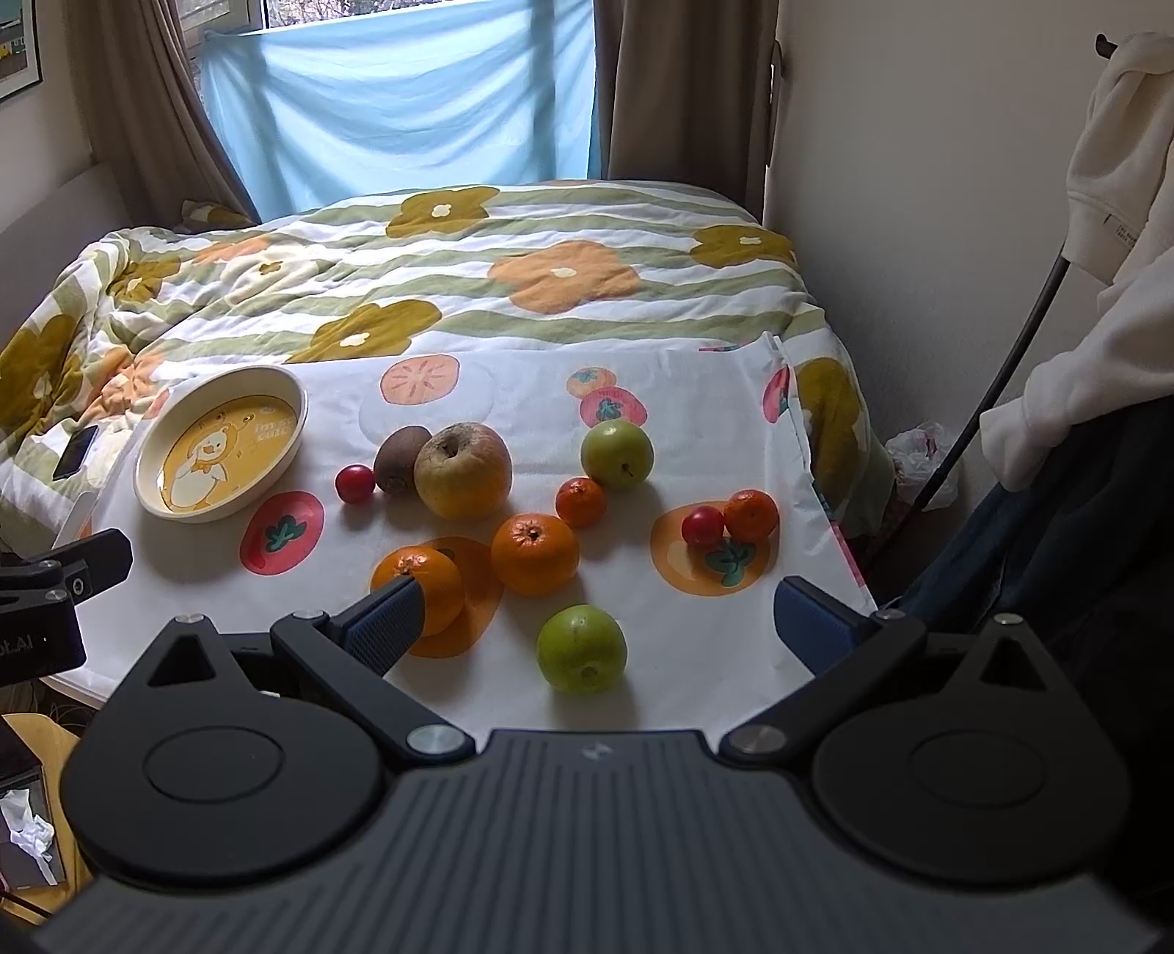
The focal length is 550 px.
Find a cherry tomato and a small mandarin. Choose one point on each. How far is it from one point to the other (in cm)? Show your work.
Cherry tomato: pixel (356, 484), depth ~ 40.1 cm
Small mandarin: pixel (581, 501), depth ~ 38.6 cm
Gap across the image ~ 17.8 cm
Depth gap = 40.1 - 38.6 = 1.5 cm
Total distance = sqrt(gap across the image**2 + depth gap**2) = sqrt(17.8**2 + 1.5**2) = 17.9 cm
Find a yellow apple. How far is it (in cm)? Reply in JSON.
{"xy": [461, 471], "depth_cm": 36.4}
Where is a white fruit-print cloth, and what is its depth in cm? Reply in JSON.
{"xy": [513, 410], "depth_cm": 48.9}
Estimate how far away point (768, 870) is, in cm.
3.7
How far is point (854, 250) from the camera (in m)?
1.04
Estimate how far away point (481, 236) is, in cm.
113.6
